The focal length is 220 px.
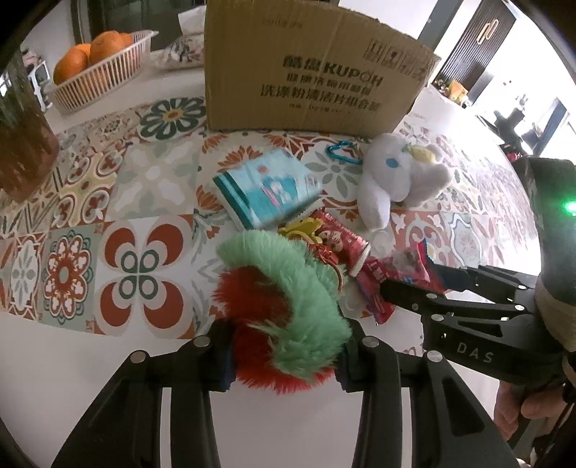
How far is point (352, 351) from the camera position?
0.072 meters

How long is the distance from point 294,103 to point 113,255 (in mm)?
222

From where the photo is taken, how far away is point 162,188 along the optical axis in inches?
6.99

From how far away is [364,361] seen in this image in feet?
0.225

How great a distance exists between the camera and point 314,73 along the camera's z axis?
6.21 inches

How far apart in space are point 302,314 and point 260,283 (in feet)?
0.065

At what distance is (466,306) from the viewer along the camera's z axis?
0.089 m

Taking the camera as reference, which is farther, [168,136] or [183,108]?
[183,108]

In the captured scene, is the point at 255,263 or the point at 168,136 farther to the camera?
the point at 168,136

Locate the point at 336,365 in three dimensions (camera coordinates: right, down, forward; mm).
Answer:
(19, 45, 73)

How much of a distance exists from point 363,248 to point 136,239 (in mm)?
188

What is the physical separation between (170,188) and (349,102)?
0.659ft

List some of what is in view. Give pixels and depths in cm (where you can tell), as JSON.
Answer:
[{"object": "brown vase", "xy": [22, 144]}, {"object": "blue carabiner", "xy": [342, 151], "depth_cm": 23.5}, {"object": "teal tissue pack", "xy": [270, 191], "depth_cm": 15.7}]

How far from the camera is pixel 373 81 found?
166 millimetres

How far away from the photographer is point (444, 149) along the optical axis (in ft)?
1.019

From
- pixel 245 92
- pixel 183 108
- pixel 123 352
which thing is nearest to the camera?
pixel 123 352

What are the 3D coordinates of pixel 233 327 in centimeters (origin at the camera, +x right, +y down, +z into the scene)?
(-2.1, 3.3, 8.3)

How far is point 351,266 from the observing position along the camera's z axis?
0.169 metres
